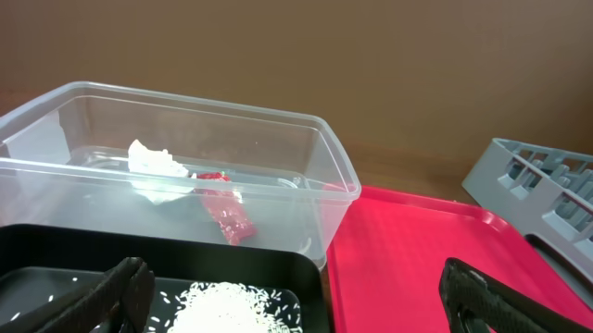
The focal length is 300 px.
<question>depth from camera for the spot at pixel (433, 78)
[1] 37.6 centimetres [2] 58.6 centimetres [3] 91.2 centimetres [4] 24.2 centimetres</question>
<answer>2</answer>
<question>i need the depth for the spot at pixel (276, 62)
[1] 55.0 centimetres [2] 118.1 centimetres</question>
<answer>1</answer>
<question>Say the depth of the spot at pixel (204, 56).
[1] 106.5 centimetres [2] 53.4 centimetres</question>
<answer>2</answer>
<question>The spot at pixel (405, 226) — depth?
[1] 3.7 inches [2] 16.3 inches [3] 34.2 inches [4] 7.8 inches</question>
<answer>2</answer>
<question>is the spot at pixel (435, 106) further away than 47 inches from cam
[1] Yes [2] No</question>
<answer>2</answer>
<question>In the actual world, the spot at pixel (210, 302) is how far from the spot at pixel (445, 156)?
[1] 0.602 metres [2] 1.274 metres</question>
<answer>1</answer>
